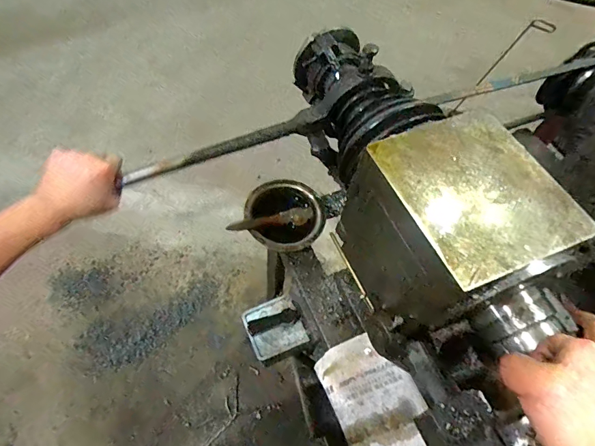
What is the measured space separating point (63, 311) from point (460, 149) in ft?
4.611

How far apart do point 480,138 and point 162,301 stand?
1.217m

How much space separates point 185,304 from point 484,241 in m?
1.149

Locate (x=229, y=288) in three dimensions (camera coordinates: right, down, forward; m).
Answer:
(-0.252, 0.237, 1.386)

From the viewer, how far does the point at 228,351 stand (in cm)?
127.8

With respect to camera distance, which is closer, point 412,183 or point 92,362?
point 412,183

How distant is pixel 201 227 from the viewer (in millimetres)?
1486

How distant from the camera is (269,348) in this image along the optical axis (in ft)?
2.106

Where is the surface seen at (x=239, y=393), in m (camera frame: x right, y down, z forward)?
(-0.189, 0.542, 1.212)

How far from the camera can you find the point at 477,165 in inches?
15.71

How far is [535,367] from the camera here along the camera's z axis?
31.9 centimetres

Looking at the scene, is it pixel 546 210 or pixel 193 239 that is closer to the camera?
pixel 546 210

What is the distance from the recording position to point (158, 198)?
150.9 centimetres

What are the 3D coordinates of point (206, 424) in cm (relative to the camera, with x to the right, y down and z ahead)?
(-28.2, 61.7, 115.7)

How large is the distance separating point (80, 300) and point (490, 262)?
1397mm

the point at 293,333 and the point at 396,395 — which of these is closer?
the point at 396,395

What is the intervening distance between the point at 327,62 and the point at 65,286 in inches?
50.93

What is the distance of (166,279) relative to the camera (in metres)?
1.382

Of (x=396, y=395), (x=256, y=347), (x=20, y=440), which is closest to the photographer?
(x=396, y=395)

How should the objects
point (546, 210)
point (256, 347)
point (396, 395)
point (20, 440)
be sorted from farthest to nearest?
point (20, 440) > point (256, 347) > point (396, 395) > point (546, 210)

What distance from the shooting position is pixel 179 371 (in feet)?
4.078

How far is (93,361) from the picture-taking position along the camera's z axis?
4.061 feet

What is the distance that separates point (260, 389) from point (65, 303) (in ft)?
2.505
